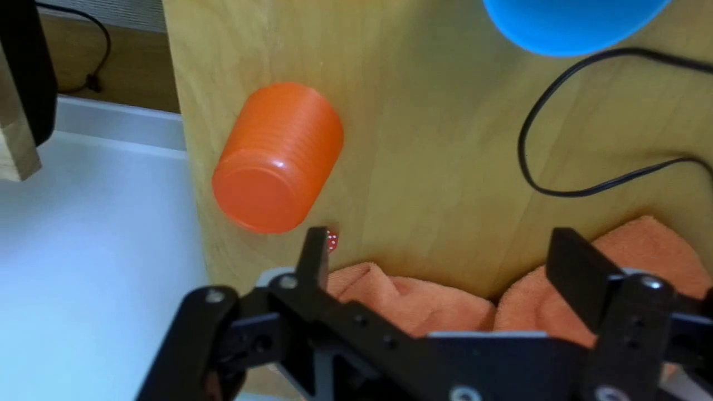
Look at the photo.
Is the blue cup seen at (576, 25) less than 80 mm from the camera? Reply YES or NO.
NO
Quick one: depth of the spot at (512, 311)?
approximately 348 mm
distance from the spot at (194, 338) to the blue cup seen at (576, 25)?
approximately 196 mm
